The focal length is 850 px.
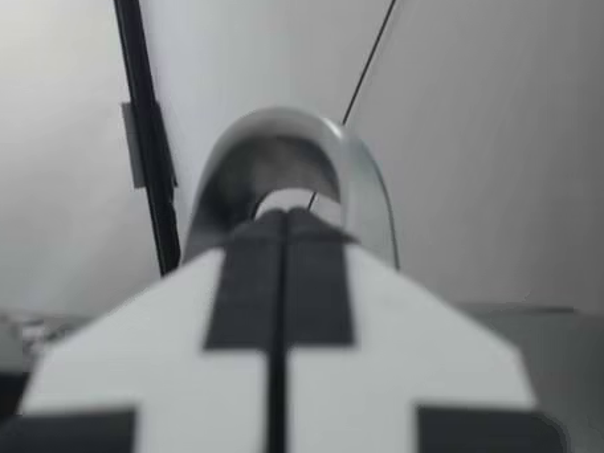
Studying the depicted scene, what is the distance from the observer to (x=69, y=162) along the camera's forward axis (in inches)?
31.42

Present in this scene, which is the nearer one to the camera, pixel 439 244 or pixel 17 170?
pixel 439 244

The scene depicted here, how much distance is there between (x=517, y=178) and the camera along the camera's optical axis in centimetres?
41.8

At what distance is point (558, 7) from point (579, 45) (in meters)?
0.021

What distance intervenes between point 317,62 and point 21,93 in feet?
1.167

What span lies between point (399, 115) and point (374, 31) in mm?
51

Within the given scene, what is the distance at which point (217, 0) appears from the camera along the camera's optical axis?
25.22 inches

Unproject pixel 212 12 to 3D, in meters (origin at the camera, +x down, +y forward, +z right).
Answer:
(-0.165, 0.651, -0.069)

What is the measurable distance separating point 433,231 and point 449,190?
0.099 ft

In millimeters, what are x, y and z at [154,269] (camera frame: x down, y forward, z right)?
(43, 832, -146)

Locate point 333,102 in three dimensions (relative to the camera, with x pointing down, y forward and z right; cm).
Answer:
(-8.0, 54.5, 2.0)

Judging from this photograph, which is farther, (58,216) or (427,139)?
(58,216)

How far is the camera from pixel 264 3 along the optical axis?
585 mm

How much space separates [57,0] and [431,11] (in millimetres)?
445

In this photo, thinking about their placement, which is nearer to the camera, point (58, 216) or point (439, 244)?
point (439, 244)

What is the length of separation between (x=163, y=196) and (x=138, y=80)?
108 mm

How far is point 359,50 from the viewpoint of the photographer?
1.667 feet

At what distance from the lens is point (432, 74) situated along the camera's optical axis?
457 mm

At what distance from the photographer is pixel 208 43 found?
669 mm

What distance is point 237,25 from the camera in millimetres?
624

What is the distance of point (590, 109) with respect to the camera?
370 mm
